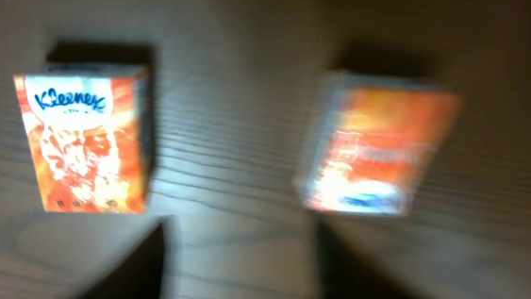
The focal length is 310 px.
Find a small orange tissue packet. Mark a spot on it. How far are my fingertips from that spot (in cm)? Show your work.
Where the fingertips would meet: pixel (235, 240), depth ≈ 9.5 cm
Small orange tissue packet: pixel (82, 100), depth ≈ 12.9 cm
Ahead = object depth - fingertip depth = 12.9 - 9.5 = 3.4 cm
Right of the fingertips ≈ -6.5 cm
Down from the fingertips ≈ -4.6 cm
Straight-line distance = sqrt(ahead^2 + right^2 + down^2) = sqrt(3.4^2 + (-6.5)^2 + (-4.6)^2) = 8.7 cm
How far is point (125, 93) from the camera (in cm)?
13.0
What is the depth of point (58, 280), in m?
0.211
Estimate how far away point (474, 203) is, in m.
0.196
